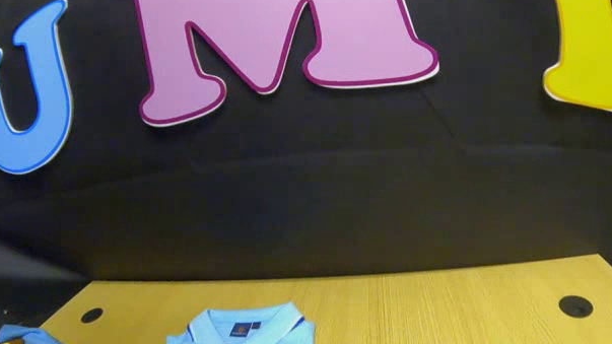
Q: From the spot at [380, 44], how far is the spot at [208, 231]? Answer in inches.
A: 14.7 inches.
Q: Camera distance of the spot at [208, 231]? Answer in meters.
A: 0.470 meters.
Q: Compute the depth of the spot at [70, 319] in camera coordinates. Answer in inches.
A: 18.1 inches.
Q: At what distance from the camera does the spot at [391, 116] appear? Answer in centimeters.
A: 36.7 centimeters.
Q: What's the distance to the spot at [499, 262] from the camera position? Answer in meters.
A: 0.433 meters.
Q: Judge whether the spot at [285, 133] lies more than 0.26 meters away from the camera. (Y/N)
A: Y.
